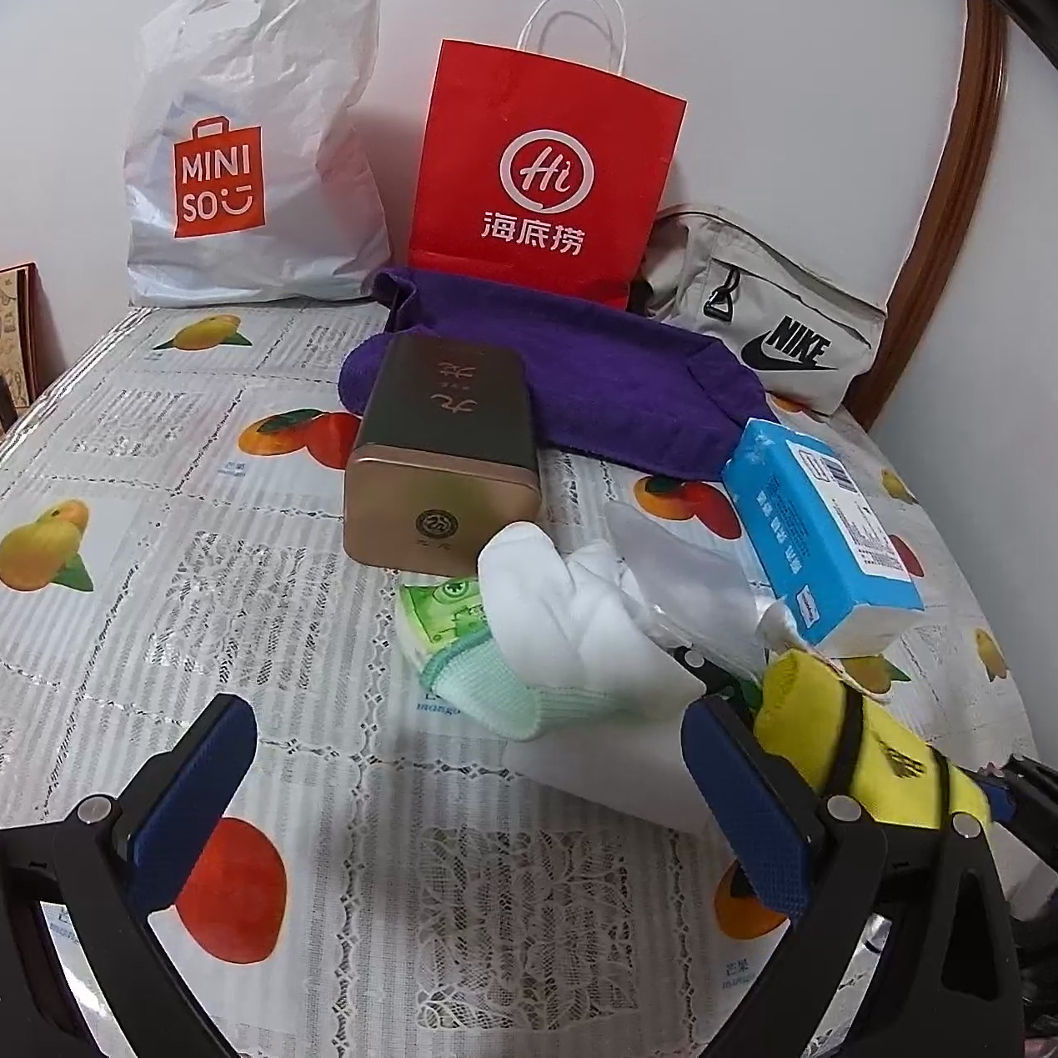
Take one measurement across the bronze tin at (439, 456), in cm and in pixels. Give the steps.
Real size ≈ 7.5 cm
Endpoints: (354, 442), (538, 474)
Apparent size = √((538 - 354)² + (474 - 442)²) = 187 px
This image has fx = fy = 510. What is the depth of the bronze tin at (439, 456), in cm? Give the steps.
Depth = focal length · real size / apparent size = 510 · 7.5 / 187 = 20.5 cm
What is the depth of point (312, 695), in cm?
18.5
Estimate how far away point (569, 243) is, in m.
0.413
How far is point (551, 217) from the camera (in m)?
0.395
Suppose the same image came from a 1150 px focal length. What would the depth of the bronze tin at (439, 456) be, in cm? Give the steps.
Depth = focal length · real size / apparent size = 1150 · 7.5 / 187 = 46.1 cm
